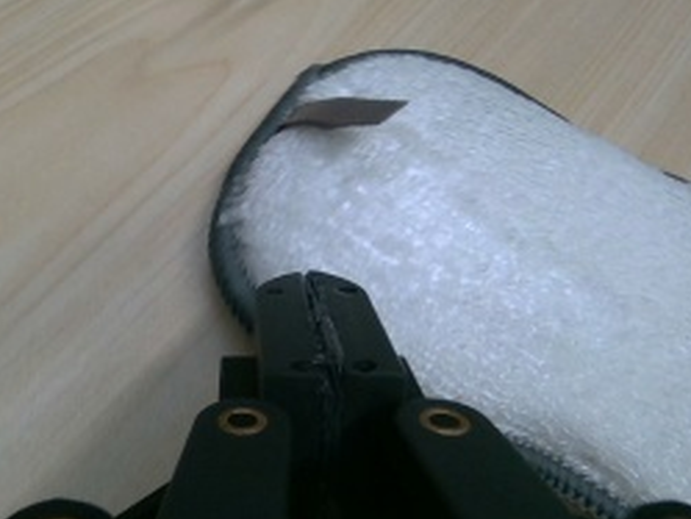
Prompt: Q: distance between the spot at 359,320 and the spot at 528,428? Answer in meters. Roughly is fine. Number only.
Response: 0.04

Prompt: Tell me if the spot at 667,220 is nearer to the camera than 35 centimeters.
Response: Yes.

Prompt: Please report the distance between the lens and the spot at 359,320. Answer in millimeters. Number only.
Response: 92

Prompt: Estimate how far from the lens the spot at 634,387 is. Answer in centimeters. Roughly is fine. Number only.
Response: 12

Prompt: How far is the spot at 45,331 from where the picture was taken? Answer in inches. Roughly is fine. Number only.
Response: 5

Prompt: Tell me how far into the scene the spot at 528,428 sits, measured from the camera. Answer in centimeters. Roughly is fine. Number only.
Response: 11

